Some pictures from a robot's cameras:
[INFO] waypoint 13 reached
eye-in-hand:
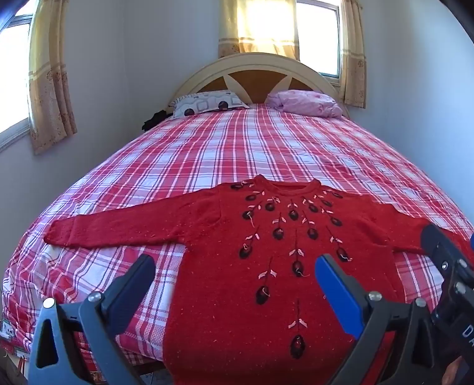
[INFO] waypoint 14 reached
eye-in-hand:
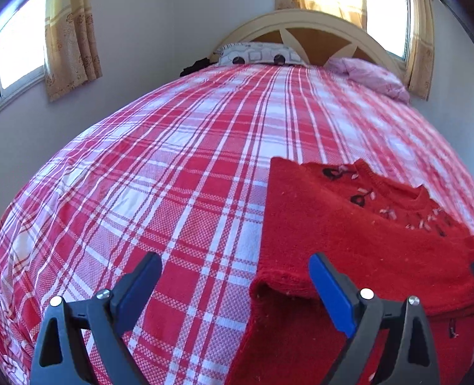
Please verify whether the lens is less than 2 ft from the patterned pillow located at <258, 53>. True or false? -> false
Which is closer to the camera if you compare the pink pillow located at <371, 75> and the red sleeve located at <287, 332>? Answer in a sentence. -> Of the two, the pink pillow located at <371, 75> and the red sleeve located at <287, 332>, the one nearest the camera is the red sleeve.
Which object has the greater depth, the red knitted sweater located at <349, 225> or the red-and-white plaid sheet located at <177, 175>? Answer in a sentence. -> Of the red knitted sweater located at <349, 225> and the red-and-white plaid sheet located at <177, 175>, the one sitting further away is the red-and-white plaid sheet.
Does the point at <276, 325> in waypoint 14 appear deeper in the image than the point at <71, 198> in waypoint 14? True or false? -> false
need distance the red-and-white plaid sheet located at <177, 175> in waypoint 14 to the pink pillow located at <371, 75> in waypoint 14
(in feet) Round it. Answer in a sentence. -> The Euclidean distance from the red-and-white plaid sheet located at <177, 175> in waypoint 14 to the pink pillow located at <371, 75> in waypoint 14 measures 4 ft.
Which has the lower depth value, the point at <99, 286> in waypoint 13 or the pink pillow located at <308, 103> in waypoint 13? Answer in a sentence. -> For the point at <99, 286> in waypoint 13 versus the pink pillow located at <308, 103> in waypoint 13, closer to the camera is the point at <99, 286> in waypoint 13.
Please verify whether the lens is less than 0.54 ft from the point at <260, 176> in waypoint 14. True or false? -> false
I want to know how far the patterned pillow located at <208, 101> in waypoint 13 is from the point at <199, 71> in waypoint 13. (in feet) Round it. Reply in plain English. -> Straight-line distance, the patterned pillow located at <208, 101> in waypoint 13 to the point at <199, 71> in waypoint 13: 2 ft.
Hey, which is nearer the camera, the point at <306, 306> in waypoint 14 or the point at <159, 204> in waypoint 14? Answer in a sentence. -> In the depth comparison of the point at <306, 306> in waypoint 14 and the point at <159, 204> in waypoint 14, the closer one is the point at <306, 306> in waypoint 14.
